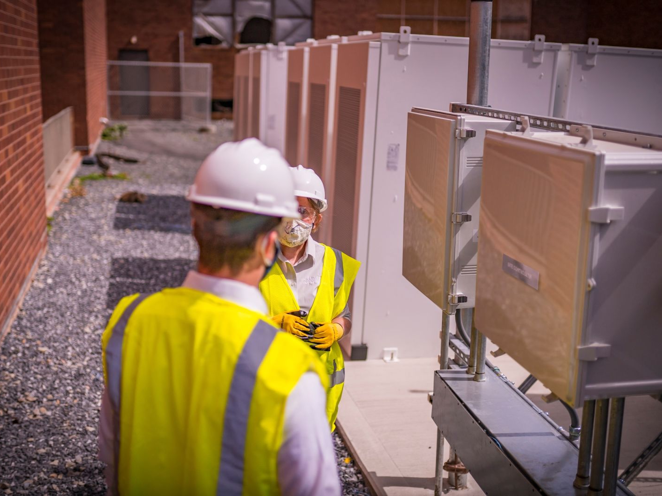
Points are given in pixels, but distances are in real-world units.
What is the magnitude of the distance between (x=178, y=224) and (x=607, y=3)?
65.2 ft

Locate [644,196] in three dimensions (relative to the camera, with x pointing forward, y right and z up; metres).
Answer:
(2.12, 0.90, 0.15)

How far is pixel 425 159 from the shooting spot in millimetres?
3504

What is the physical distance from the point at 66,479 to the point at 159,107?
26.4 m

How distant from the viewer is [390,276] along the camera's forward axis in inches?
236

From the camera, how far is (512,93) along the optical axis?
587 cm

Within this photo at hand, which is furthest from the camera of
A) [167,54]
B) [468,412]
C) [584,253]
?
[167,54]

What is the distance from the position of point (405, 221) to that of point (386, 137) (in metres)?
2.03

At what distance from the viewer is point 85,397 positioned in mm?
5371

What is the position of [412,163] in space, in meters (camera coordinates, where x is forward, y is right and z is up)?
(3.66, 0.41, 0.42)

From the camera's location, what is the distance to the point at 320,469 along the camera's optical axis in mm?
1734

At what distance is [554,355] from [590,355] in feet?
0.48

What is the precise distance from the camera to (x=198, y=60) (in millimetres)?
29528

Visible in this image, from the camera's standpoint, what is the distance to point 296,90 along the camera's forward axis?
8.28 m

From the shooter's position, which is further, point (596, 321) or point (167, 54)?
point (167, 54)

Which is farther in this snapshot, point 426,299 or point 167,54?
point 167,54

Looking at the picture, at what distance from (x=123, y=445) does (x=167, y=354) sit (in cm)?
29

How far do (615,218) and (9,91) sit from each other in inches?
249

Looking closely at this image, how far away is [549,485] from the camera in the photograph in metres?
2.57

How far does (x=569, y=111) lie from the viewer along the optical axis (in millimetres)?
5925

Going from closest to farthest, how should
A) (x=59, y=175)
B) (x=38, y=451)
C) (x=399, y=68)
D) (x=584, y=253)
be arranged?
(x=584, y=253), (x=38, y=451), (x=399, y=68), (x=59, y=175)

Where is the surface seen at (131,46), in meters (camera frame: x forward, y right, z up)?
(29.17, -7.80, 7.88)

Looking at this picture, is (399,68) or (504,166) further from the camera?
(399,68)
